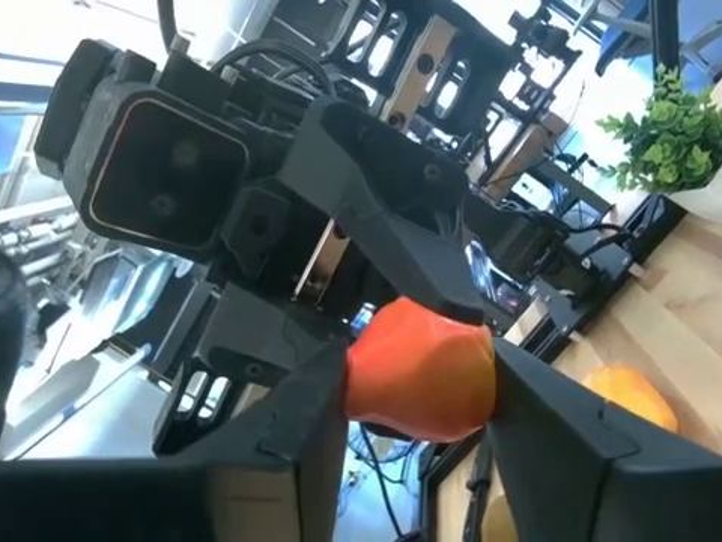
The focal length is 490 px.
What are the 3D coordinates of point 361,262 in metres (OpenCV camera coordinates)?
(0.000, -0.003, 0.175)

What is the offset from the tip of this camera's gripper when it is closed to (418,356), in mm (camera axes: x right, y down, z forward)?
(-4, -5, -22)

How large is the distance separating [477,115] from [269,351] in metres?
0.107

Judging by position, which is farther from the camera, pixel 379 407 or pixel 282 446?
pixel 379 407

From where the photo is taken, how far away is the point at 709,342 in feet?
1.320

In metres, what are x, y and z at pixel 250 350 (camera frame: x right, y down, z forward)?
(-0.032, 0.023, 0.144)

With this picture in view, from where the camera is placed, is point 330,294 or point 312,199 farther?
point 330,294

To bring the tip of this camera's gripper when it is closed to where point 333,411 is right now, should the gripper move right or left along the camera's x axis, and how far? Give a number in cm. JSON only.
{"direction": "left", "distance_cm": 1.8}

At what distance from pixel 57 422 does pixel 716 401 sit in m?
4.727

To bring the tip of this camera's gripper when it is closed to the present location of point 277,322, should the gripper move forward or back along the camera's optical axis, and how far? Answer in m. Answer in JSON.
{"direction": "forward", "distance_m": 0.034}

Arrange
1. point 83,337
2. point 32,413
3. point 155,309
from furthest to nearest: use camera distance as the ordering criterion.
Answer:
point 155,309
point 83,337
point 32,413

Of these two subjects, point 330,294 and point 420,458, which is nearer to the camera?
point 330,294

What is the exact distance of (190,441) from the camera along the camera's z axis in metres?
0.178

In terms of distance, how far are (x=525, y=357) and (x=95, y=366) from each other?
16.795 feet

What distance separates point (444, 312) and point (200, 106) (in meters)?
0.121

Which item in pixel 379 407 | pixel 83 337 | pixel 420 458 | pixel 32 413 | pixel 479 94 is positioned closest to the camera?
pixel 379 407

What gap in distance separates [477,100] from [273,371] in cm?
11.6

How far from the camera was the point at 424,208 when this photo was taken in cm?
14.8

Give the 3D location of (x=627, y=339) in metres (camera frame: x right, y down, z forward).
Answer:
(0.286, 0.073, 0.509)

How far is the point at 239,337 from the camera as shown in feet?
0.479

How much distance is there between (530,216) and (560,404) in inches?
21.22

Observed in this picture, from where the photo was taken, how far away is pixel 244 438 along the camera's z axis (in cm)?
6.2

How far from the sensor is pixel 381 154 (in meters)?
0.144

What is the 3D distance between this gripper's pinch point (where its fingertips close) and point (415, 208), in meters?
0.055

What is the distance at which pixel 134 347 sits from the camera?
4798 millimetres

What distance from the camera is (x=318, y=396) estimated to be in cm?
7.5

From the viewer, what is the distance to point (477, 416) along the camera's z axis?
0.089 metres
